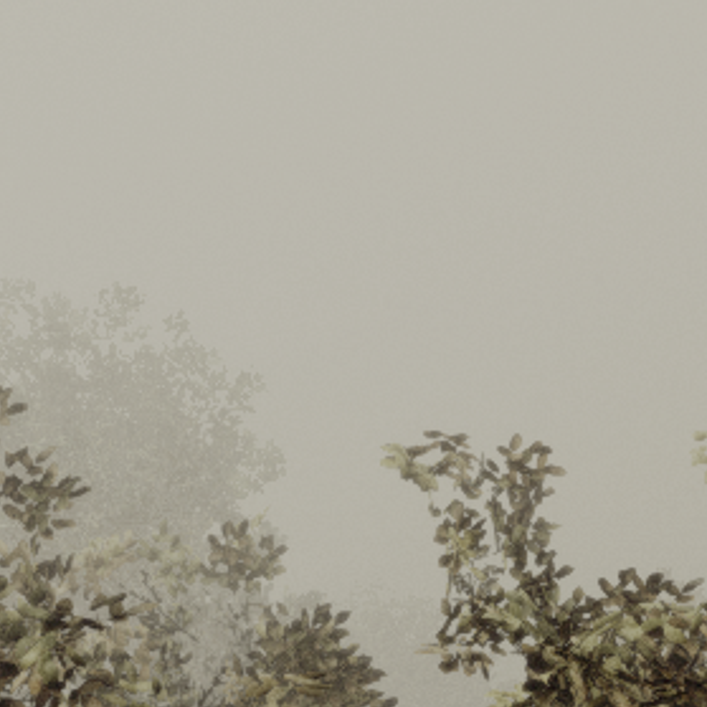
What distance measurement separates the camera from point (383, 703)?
20.2 feet

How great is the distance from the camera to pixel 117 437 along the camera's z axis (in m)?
17.8

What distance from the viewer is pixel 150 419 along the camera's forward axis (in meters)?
18.2

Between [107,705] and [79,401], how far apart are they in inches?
513

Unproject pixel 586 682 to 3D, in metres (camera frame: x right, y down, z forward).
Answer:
(0.84, 1.23, 3.03)

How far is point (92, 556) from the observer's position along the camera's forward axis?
7315 mm

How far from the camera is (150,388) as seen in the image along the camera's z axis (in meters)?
18.1

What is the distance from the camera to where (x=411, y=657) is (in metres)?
34.2

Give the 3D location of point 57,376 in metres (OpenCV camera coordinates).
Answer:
(-6.47, 0.55, 16.87)

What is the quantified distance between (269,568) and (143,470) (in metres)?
9.94

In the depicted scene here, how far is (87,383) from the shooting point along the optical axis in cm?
1720

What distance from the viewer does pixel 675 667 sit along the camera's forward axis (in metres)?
4.17

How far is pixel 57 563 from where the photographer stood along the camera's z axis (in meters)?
5.20
